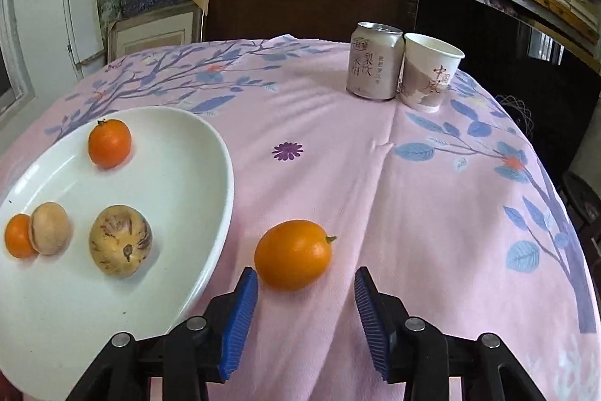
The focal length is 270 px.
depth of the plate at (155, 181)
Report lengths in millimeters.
I'd say 183 millimeters.
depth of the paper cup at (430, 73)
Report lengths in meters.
0.240 meters from the camera.
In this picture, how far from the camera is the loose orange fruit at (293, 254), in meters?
Approximately 0.123 meters.
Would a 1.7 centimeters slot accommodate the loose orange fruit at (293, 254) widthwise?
No
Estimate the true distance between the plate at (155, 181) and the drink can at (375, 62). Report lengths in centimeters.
I'd say 25.2 centimeters.
